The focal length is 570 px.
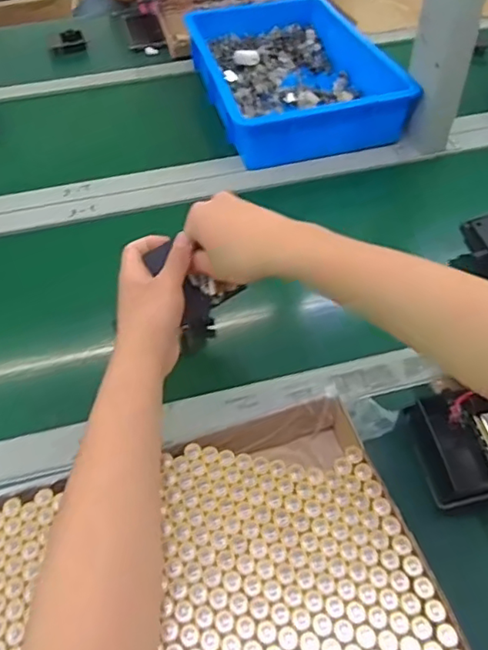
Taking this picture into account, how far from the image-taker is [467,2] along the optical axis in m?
0.669

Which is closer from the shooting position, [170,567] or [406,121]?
[170,567]

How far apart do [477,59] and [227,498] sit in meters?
1.028

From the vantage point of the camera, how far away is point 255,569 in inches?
17.57

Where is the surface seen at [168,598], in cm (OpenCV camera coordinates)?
(-5.4, 18.3, 43.4)

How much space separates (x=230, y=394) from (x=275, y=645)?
9.08 inches

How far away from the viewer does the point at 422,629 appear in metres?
0.426

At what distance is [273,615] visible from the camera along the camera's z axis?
430 millimetres

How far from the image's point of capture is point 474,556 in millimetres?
509

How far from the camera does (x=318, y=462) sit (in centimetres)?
54.2

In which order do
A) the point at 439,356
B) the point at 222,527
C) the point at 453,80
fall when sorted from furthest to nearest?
the point at 453,80, the point at 222,527, the point at 439,356

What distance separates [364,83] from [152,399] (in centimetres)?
72.0

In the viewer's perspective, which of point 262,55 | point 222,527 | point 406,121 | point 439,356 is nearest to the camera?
point 439,356

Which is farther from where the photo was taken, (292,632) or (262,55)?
(262,55)

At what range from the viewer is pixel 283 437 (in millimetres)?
536

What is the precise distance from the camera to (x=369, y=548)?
456 millimetres

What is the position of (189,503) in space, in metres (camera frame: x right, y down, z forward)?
(-0.044, 0.132, 0.472)

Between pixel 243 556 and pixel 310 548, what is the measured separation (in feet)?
0.161

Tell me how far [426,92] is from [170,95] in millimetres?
496

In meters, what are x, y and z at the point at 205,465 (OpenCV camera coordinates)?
(-0.034, 0.108, 0.491)

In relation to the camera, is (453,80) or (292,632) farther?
(453,80)

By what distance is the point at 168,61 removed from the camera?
3.418 feet

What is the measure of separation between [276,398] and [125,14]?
106.2 centimetres
